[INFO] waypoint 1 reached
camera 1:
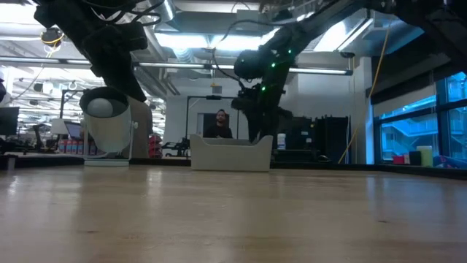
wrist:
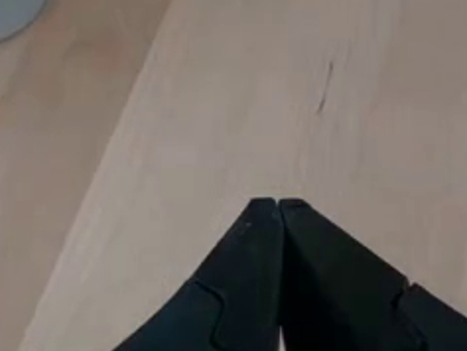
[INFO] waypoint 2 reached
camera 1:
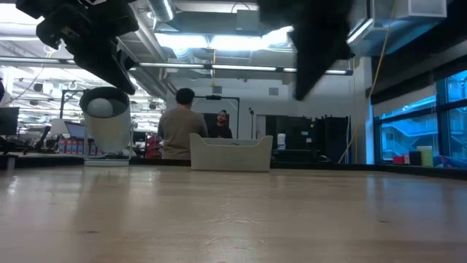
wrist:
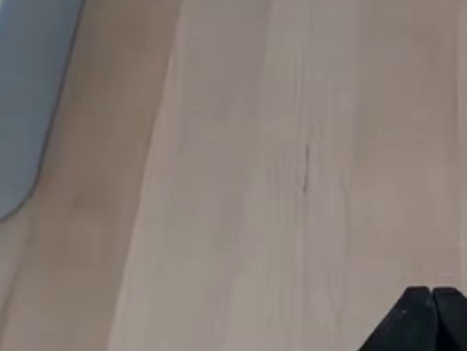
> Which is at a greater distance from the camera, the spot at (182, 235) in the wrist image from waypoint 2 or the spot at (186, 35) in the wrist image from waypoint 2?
The spot at (186, 35) in the wrist image from waypoint 2 is further away.
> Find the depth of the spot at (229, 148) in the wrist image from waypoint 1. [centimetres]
Depth: 24.9 cm.
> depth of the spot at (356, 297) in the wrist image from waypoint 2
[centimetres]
Its depth is about 23.2 cm.
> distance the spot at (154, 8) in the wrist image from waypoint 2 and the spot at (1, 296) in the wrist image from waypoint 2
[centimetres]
They're about 15.8 cm apart.
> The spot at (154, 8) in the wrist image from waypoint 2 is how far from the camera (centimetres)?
32.9 cm, roughly.
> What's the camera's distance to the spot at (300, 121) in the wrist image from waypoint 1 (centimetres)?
Roughly 25.5 cm.
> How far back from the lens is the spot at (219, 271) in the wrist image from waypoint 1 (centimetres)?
I'd say 7.8 cm.
